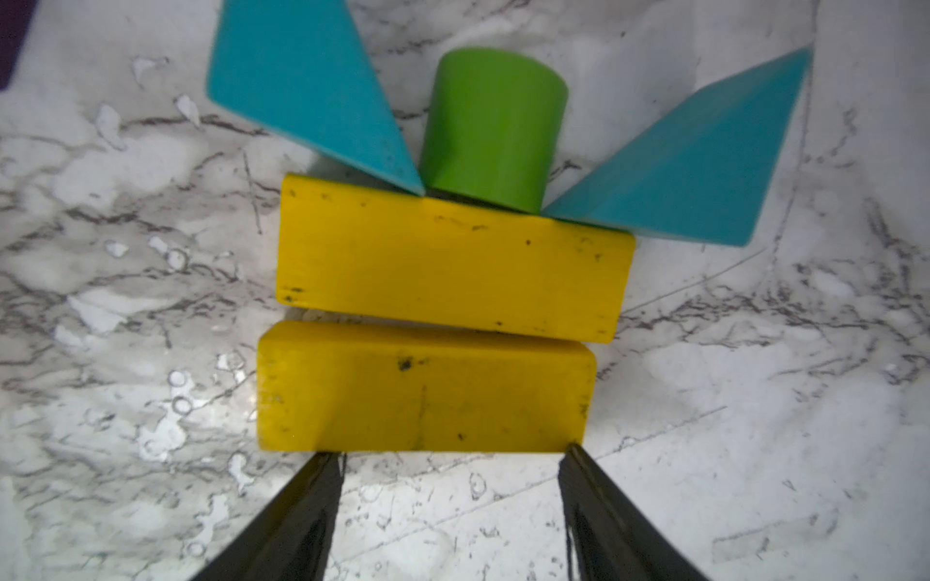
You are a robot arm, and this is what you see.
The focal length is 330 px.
1. Which direction, right or left, gets the teal triangle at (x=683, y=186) over to the green cylinder?
left
2. Would moving right or moving left take the gripper away from the yellow bar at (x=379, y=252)?
right
3. On the screen, to get to the yellow bar, which vertical direction does the green cylinder need to take?
down
